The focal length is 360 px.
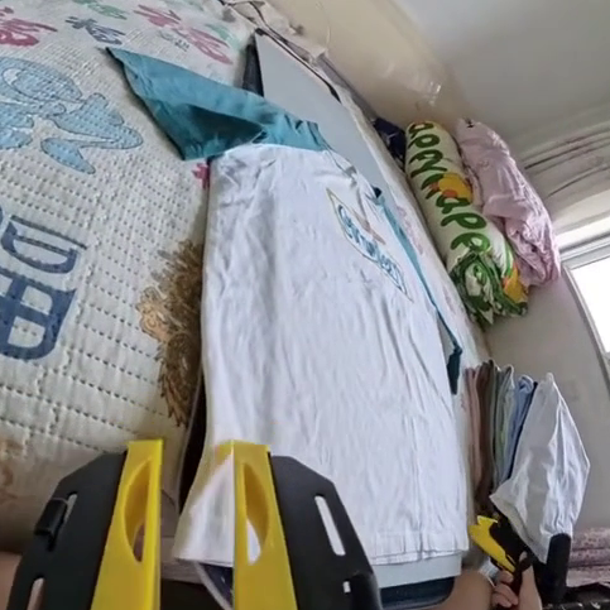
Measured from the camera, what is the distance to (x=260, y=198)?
42.2cm

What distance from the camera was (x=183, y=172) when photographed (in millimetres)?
365

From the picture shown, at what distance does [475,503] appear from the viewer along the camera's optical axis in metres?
0.749

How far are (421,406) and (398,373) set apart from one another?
79 millimetres

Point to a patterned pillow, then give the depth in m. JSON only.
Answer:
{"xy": [460, 207], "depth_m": 1.676}

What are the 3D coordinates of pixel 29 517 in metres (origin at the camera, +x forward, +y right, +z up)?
(0.150, -0.174, -0.126)

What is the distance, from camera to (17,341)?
0.480 ft

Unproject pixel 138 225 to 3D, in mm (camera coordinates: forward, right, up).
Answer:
(277, -130, 73)

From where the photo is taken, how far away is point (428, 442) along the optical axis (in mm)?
509

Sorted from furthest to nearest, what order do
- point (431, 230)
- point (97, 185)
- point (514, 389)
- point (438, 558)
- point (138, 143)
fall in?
point (431, 230), point (514, 389), point (438, 558), point (138, 143), point (97, 185)

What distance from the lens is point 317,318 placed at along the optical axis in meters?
0.374

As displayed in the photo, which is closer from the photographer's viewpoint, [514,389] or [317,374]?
[317,374]

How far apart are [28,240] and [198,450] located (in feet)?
0.581

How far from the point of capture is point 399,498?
0.370 m

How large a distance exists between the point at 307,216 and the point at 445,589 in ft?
1.910

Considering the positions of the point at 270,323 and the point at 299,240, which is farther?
the point at 299,240

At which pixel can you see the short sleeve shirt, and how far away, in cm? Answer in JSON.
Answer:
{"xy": [311, 346], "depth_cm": 34.6}

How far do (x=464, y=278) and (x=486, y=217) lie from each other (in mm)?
306

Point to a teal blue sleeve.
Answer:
[206,114]

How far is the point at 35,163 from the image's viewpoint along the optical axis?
0.221 meters
